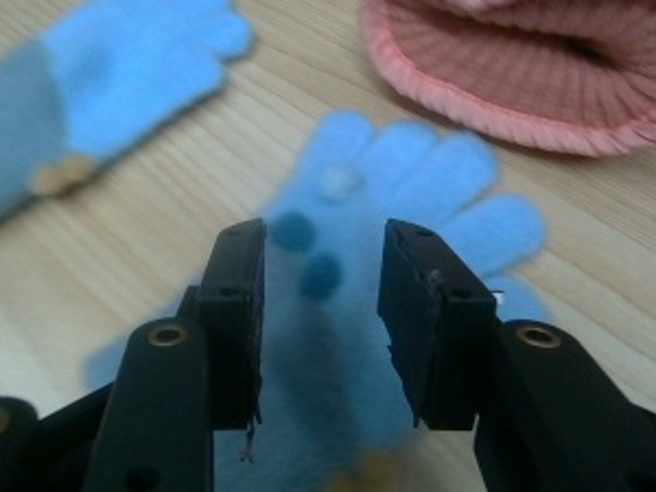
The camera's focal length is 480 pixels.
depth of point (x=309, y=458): 11.4 cm
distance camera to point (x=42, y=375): 12.1 cm
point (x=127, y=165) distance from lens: 15.5 cm
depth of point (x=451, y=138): 16.1 cm
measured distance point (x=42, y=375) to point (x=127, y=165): 7.2 cm
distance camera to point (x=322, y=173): 14.1 cm
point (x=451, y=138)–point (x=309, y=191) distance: 5.5 cm
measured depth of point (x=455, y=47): 14.9 cm
